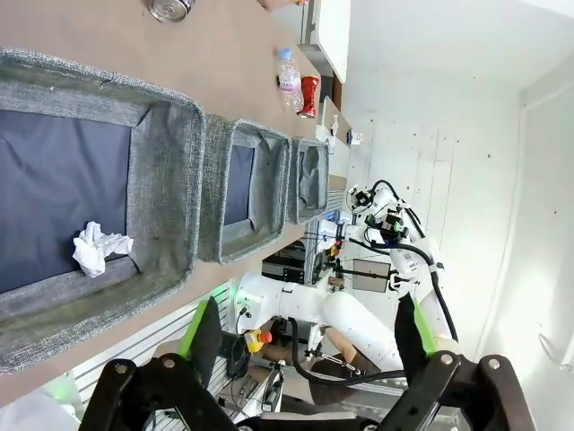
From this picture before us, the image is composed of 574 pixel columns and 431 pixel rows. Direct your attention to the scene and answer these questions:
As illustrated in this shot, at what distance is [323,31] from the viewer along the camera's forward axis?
3.519 feet

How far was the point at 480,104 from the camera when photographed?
2.927m

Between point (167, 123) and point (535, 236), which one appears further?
point (535, 236)

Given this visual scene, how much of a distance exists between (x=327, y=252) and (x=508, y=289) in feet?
7.030

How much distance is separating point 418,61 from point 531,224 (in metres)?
2.002

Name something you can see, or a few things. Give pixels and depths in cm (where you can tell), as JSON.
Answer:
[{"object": "red can", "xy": [309, 94], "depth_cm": 91.2}, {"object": "clear bottle", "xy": [289, 76]}, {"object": "black-silver can", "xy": [170, 8]}, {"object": "crumpled white paper ball", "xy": [99, 247], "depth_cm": 30.3}]

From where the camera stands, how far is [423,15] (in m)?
2.109

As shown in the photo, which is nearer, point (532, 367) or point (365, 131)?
point (532, 367)

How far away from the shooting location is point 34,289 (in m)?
0.241

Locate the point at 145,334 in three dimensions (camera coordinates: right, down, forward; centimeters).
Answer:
(-31.1, 24.5, 62.1)

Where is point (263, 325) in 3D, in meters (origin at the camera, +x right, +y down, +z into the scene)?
(-0.099, 0.381, 1.132)

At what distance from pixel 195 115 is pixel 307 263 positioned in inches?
66.73

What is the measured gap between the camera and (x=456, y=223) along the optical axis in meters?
3.168

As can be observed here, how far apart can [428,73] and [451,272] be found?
2.195 meters

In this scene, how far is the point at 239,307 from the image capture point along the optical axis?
1.007 metres

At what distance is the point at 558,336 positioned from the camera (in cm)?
167.5

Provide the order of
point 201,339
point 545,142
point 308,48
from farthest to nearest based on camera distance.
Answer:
point 545,142 → point 308,48 → point 201,339

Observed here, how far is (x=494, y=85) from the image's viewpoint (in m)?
2.829
